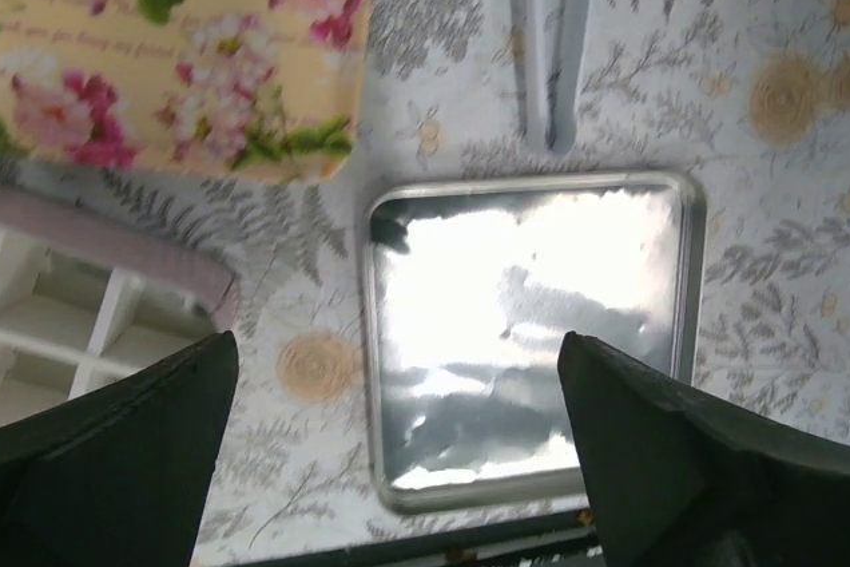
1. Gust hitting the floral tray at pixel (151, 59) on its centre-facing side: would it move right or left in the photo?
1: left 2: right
1
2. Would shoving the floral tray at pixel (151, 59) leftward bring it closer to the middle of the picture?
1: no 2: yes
1
